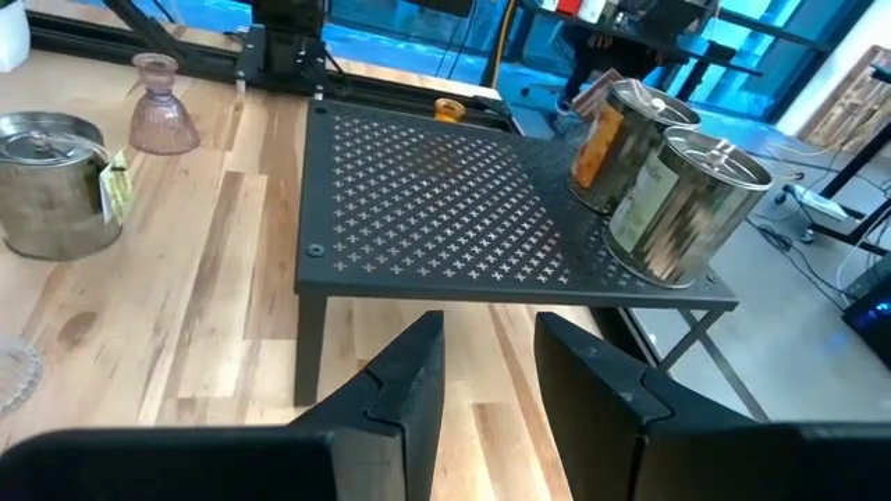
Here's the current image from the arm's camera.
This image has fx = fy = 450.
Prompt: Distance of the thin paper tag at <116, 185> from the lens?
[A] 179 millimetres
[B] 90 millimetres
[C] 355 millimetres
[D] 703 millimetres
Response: C

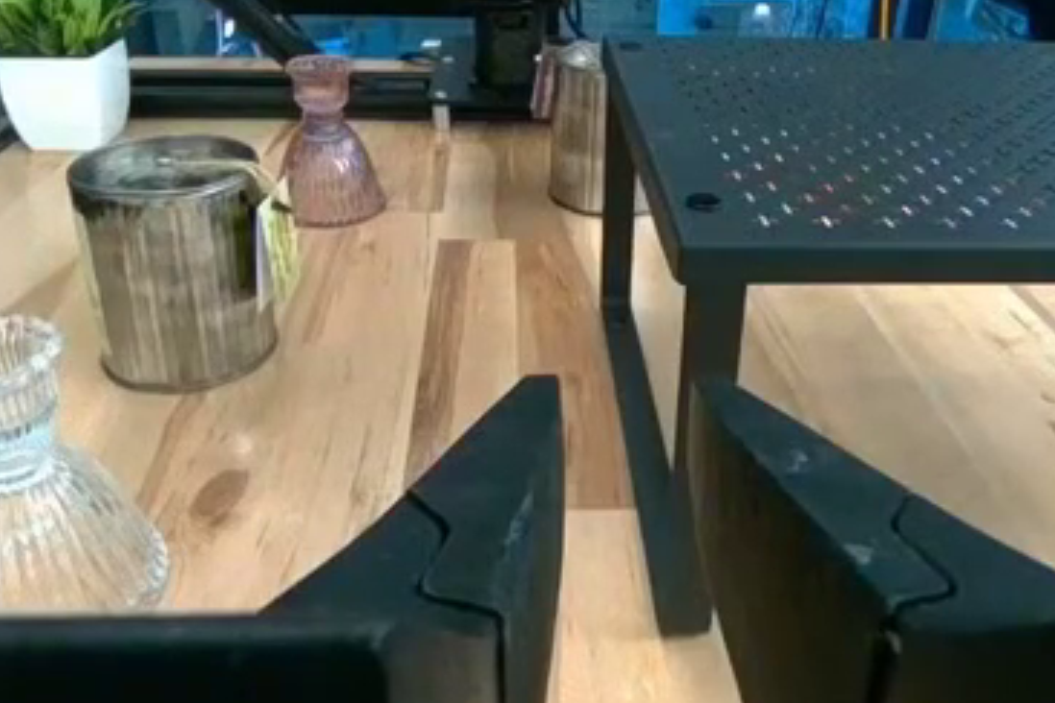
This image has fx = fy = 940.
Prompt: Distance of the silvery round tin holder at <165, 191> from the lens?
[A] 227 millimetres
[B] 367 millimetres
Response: B

